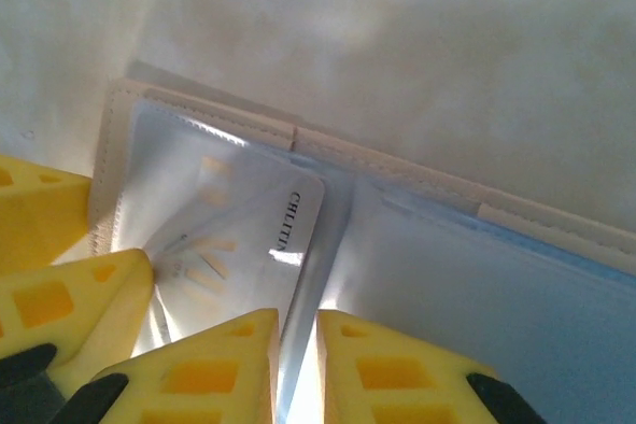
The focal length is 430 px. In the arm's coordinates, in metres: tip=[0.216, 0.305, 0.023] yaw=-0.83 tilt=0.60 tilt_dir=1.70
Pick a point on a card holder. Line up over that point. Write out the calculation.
Card holder: at (399, 254)
Going straight down, the gripper lands at: (310, 319)
Offset right in the picture ≈ 0.020 m
Offset up in the picture ≈ 0.017 m
Picture right, in the arm's axes = (cos(yaw), sin(yaw)) = (cos(-0.83), sin(-0.83)) = (0.675, -0.738)
Picture up, in the arm's axes = (-sin(yaw), cos(yaw)) = (0.738, 0.675)
Move = offset right × picture right + offset up × picture up = 0.020 × (0.675, -0.738) + 0.017 × (0.738, 0.675) = (0.026, -0.003) m
Goal = tip + move = (0.216, 0.305) + (0.026, -0.003) = (0.242, 0.302) m
Distance to move = √(0.026² + (-0.003)²) = 0.026 m
Lined up already (within 0.02 m)? 0.026 ≥ 0.02, so no
